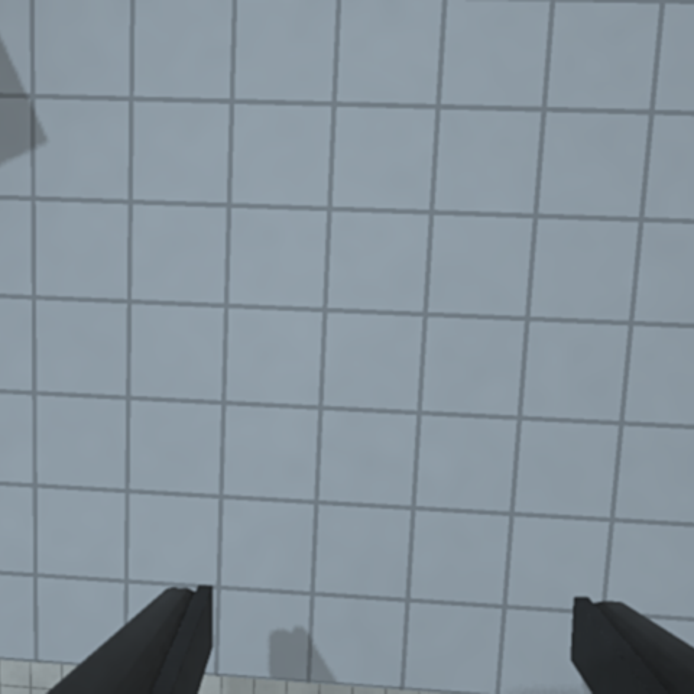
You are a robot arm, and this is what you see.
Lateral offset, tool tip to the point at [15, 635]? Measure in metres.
Around 0.073 m left.
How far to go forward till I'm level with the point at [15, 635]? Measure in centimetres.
It's 2.9 cm.
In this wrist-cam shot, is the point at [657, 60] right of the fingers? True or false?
True.
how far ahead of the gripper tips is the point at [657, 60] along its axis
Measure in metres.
Around 0.026 m to go.
